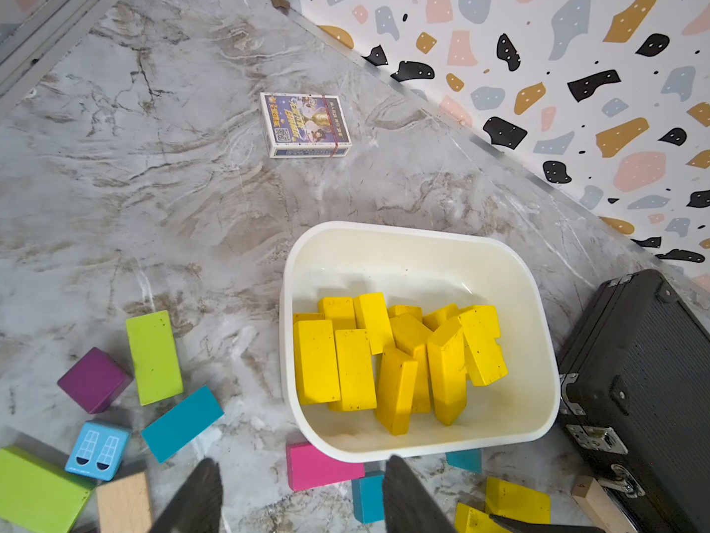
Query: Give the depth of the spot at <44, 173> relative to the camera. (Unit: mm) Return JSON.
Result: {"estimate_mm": 232}
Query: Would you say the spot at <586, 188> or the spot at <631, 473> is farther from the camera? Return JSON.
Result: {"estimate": "spot at <586, 188>"}
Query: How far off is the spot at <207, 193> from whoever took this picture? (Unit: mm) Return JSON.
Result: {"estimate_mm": 287}
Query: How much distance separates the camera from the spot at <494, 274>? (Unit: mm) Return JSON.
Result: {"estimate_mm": 350}
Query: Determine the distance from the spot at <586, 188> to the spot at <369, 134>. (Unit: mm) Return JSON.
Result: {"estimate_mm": 348}
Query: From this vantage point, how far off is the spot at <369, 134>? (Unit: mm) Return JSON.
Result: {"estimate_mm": 393}
